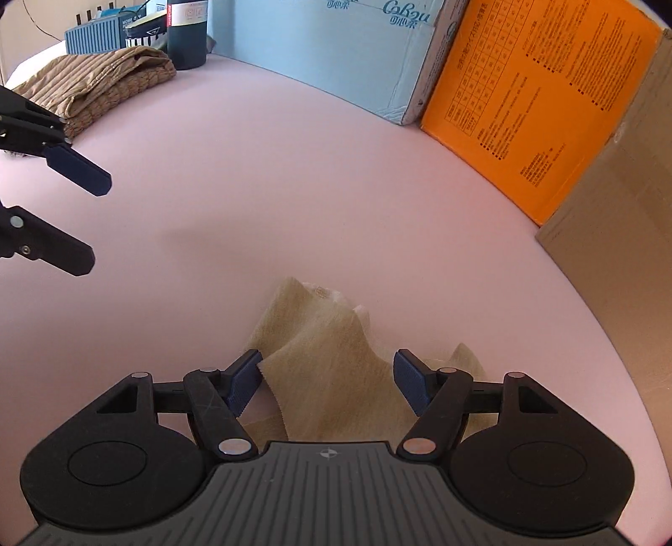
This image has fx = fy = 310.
Prompt: Tell me the distance from the viewpoint to the beige garment at pixel (318, 331).
Response: 15.0 cm

Prompt: Is the dark cup at pixel (187, 33) farther from the camera than the folded brown striped garment at pixel (97, 80)?
Response: Yes

Prompt: quick check: pixel (350, 310) or pixel (508, 86) closer to cam?
Response: Pixel (350, 310)

